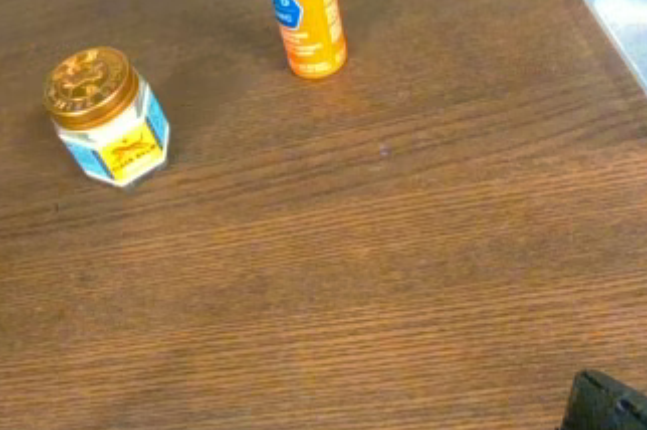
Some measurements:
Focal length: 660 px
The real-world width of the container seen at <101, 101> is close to 42 millimeters.
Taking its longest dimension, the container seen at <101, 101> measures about 60 millimeters.
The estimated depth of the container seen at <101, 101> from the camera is 261 millimeters.
